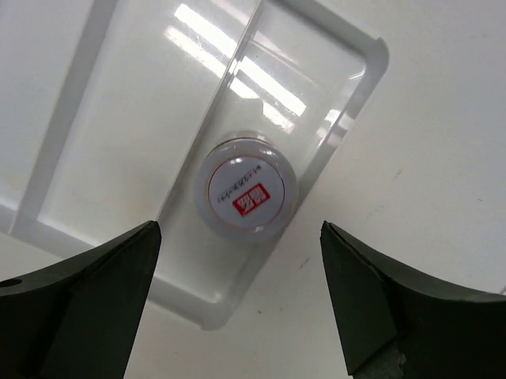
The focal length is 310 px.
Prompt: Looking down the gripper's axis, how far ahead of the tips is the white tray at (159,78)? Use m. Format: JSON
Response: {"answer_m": 0.148}

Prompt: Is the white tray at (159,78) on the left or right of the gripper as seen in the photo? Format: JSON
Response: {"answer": "left"}

